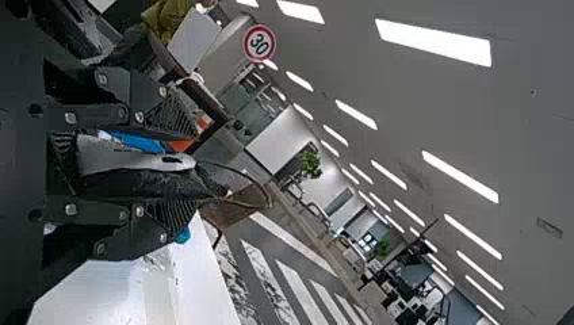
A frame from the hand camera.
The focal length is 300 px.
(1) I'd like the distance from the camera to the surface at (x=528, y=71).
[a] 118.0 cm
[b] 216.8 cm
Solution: [b]
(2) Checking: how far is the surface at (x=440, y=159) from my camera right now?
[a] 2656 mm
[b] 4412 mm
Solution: [b]
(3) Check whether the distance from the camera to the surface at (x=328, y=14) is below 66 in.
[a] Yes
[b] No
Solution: [b]
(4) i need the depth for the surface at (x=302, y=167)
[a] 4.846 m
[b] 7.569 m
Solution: [b]
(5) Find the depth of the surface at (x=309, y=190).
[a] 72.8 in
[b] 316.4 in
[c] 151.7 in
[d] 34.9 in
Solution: [b]
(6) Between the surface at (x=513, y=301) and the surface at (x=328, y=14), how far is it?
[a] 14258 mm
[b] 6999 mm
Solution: [b]
